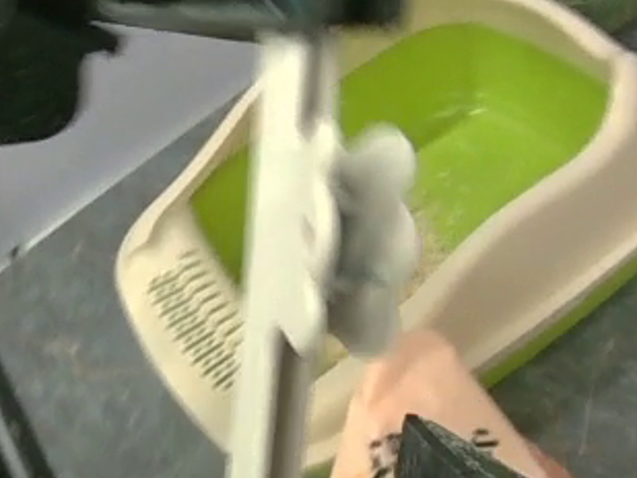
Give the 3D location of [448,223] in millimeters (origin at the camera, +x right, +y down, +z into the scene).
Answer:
(95, -10, 703)

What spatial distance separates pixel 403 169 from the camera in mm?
183

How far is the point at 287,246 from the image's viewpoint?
18.3 centimetres

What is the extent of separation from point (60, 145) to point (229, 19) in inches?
28.51

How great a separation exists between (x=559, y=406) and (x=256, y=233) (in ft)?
1.449

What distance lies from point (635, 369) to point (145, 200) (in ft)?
1.481

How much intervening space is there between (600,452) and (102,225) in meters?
0.484

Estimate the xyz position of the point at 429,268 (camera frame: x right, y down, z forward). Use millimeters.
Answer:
(79, 24, 680)

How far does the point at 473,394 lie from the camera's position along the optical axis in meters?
0.436

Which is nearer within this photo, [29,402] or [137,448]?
[137,448]

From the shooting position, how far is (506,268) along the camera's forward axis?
20.58 inches

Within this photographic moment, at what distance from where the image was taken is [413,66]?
2.385 ft

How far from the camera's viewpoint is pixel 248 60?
959 mm

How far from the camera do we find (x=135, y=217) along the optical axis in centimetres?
82.5

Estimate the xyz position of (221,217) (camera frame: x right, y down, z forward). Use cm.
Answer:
(-7.8, -1.6, 70.0)

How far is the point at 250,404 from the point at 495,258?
0.344 m

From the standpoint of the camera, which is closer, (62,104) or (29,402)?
(62,104)

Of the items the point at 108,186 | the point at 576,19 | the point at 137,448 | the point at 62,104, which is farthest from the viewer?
the point at 108,186

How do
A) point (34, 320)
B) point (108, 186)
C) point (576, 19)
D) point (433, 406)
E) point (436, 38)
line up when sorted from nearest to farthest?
point (433, 406)
point (576, 19)
point (436, 38)
point (34, 320)
point (108, 186)

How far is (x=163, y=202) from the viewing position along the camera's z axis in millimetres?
667

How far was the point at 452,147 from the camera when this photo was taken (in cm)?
75.1

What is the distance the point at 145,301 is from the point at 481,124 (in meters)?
0.311

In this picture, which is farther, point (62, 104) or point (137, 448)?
point (137, 448)
